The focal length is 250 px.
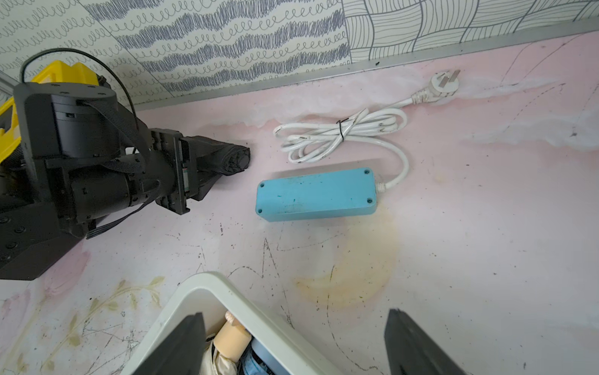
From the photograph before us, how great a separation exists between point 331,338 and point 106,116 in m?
0.312

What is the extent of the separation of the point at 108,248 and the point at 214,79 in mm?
363

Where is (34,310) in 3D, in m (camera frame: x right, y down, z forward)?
(-0.484, 0.209, 0.450)

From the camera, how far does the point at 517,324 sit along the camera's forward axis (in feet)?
0.818

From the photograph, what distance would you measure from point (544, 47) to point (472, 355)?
36.8 cm

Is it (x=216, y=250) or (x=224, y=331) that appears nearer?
(x=224, y=331)

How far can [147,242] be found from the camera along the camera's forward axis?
0.426 meters

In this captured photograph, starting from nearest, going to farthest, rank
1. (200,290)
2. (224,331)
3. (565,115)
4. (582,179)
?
(200,290) → (224,331) → (582,179) → (565,115)

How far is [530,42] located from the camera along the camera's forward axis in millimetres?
348

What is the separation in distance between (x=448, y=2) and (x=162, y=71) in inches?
20.37

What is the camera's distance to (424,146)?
1.117 ft

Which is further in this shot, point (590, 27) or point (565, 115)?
point (590, 27)

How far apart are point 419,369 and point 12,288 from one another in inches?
29.55

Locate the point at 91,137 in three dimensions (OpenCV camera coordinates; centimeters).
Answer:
(-18.8, -4.2, 22.1)

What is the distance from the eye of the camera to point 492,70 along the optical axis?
1.151 ft

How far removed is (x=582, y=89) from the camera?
1.009 ft

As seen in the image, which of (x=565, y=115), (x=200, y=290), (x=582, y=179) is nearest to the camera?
(x=200, y=290)

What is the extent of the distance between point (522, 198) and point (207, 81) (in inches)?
21.64

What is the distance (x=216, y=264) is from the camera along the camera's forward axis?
371mm

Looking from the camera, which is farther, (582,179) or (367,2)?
(367,2)

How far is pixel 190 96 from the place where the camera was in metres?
0.564

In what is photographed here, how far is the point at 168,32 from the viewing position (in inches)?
16.94

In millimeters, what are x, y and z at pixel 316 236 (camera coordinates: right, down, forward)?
(22, 61, 341)
